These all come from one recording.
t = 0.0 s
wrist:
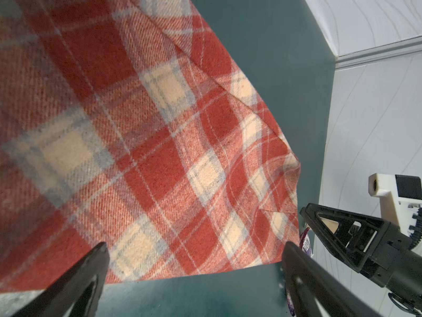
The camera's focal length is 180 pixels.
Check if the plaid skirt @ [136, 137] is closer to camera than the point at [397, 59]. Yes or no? yes
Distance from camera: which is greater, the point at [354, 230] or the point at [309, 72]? The point at [309, 72], I'd say.
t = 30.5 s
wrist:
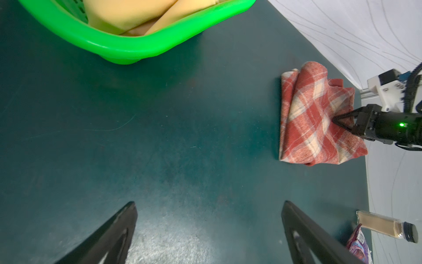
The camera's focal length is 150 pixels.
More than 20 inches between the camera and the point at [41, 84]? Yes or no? no
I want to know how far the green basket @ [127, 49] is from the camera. Its depth is about 4.6 inches.
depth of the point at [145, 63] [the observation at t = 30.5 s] Estimated at 8.6 inches.
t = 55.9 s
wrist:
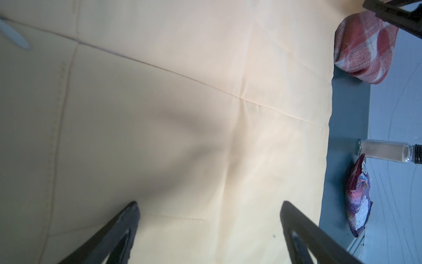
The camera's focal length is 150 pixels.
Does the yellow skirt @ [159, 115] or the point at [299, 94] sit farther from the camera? The point at [299, 94] is the more distant one.
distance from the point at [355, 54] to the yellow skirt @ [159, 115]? Around 14.1 inches, point to point.
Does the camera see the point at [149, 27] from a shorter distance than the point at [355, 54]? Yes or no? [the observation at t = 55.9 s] yes
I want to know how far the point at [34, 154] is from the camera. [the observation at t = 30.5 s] Around 6.0 inches.
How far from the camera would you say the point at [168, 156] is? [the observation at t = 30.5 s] The depth is 8.5 inches.
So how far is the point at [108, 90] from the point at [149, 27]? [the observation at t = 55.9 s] It comes to 1.8 inches.
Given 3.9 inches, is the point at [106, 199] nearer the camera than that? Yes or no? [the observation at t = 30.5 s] no
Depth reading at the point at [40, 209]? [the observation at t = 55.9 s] Approximately 3.0 inches.
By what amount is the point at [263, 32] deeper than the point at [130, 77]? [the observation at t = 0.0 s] Roughly 5.5 inches farther from the camera.
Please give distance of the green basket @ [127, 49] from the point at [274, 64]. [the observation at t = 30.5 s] Approximately 13.6 inches.
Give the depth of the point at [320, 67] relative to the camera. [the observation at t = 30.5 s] Roughly 13.4 inches from the viewpoint.
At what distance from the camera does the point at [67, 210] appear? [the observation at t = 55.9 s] Around 3.2 inches.
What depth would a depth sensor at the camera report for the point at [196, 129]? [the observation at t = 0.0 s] Maybe 7.5 inches.
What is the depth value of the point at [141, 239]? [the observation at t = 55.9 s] I'd estimate 4.0 inches.
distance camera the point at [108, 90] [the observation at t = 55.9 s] Close to 3.4 inches.
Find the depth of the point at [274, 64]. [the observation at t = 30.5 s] 14.4 inches, roughly.
